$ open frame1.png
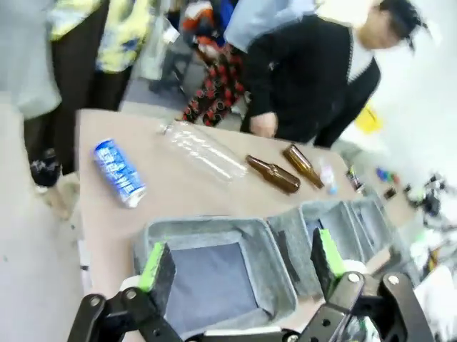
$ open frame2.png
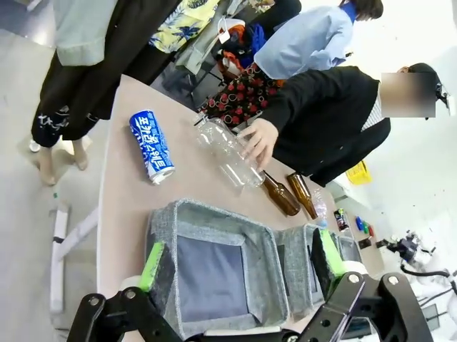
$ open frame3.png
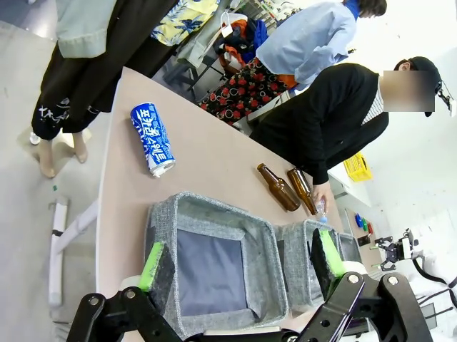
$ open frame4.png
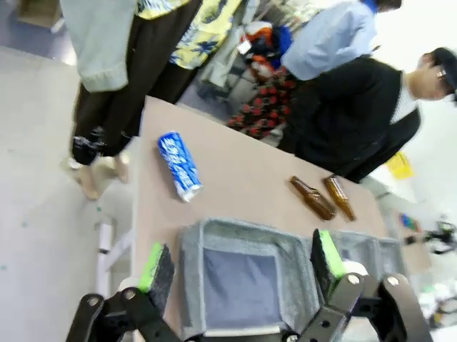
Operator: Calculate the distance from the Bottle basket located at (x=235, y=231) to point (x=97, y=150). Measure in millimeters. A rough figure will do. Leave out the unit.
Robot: 732
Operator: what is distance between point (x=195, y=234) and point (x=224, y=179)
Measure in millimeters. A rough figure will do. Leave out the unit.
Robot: 226
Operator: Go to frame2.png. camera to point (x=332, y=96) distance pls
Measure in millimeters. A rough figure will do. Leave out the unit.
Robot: 913
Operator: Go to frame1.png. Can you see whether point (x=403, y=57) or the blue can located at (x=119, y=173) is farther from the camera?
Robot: point (x=403, y=57)
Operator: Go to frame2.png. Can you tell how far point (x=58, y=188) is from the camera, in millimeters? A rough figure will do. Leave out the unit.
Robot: 1063
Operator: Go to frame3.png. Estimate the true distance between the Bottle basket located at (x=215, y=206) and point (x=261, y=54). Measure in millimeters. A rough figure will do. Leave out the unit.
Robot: 1265
